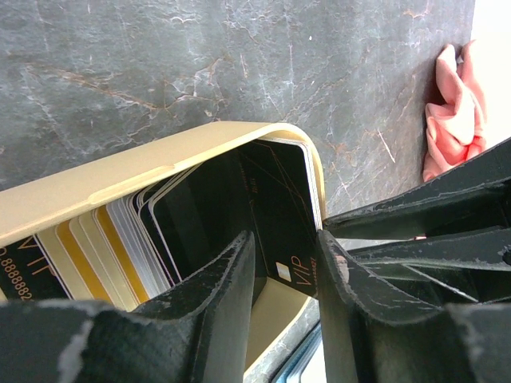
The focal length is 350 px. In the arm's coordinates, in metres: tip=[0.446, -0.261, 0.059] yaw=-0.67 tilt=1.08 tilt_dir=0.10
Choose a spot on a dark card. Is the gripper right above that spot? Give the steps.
Dark card: at (17, 265)
Going straight down, the gripper lands at: (211, 217)
Offset right in the image ≈ -0.082 m
Offset up in the image ≈ 0.004 m
Image right, in the arm's axes = (cos(yaw), sin(yaw)) = (cos(-0.67), sin(-0.67)) = (0.784, -0.621)
Image up, in the arm's axes = (-sin(yaw), cos(yaw)) = (0.621, 0.784)
Move = offset right × image right + offset up × image up = -0.082 × (0.784, -0.621) + 0.004 × (0.621, 0.784) = (-0.062, 0.054) m
Target = tip + move = (0.446, -0.261) + (-0.062, 0.054) = (0.384, -0.207) m
Distance to move = √((-0.062)² + 0.054²) = 0.082 m
Lined up (within 0.02 m)? 0.082 ≥ 0.02, so no
